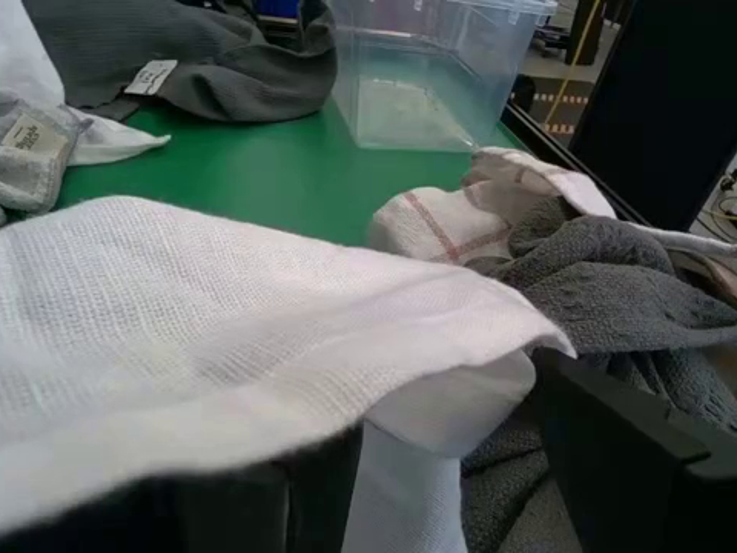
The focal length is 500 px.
In this picture, how far from the camera is the spot at (x=333, y=237) (metres)?
Close to 0.367 metres.
Depth reading at the spot at (x=657, y=26) (metres)?
About 2.033 metres.
does the spot at (x=489, y=36) sit further than 0.2 metres away from the lens
Yes or no?
yes
Straight-line distance, the spot at (x=215, y=409) to the spot at (x=489, y=36) (metres)?
approx 0.452 metres
Find the depth of the spot at (x=215, y=409). [metres]
Estimated at 0.071 metres.
I need to know: is the spot at (x=326, y=355) nearer the camera than the spot at (x=513, y=278) is? Yes or no?
yes
What depth would a depth sensor at the camera report for the spot at (x=599, y=145) (metres)?
2.331 metres or so.
